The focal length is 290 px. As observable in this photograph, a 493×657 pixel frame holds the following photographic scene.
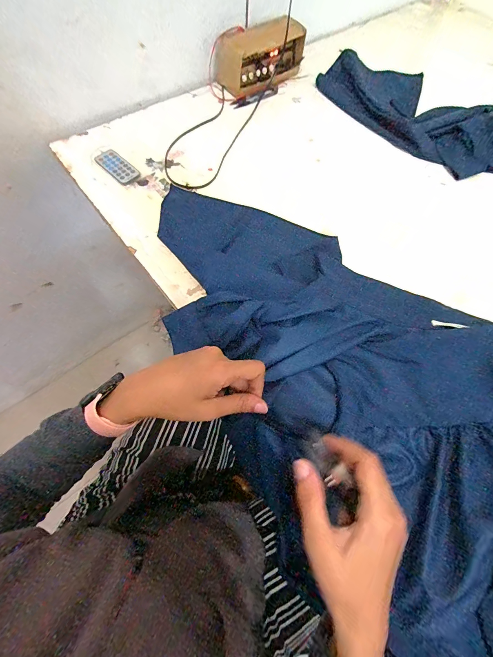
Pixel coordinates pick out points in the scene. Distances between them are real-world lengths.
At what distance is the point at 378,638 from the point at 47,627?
32.0 cm

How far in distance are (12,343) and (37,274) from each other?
0.257m

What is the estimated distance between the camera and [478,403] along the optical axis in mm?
366

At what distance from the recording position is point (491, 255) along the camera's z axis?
48.6 centimetres

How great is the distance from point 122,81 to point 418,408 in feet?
2.471

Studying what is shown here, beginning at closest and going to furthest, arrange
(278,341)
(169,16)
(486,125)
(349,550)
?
(349,550) → (278,341) → (169,16) → (486,125)

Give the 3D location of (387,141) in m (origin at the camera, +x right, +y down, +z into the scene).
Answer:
(0.291, -0.385, 0.599)

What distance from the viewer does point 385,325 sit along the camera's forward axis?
0.391 meters

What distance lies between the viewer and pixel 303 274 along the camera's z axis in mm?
419

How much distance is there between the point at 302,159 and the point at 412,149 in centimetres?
23.7

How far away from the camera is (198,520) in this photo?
39.9 cm

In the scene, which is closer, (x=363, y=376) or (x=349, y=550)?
(x=349, y=550)

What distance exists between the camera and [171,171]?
0.523 meters

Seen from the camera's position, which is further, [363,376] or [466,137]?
[466,137]

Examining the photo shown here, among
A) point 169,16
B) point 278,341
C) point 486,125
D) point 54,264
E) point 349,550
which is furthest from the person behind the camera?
point 54,264

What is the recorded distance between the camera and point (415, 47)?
0.743 m

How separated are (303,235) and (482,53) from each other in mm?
819

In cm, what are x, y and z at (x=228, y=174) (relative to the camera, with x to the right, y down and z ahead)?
(-3.3, -28.5, 53.7)

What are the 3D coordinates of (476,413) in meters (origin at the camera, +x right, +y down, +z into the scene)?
(0.286, 0.106, 0.361)

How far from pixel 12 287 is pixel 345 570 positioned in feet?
2.873

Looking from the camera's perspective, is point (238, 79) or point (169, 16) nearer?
point (169, 16)

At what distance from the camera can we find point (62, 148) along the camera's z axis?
0.519m

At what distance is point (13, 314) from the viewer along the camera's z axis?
769 millimetres
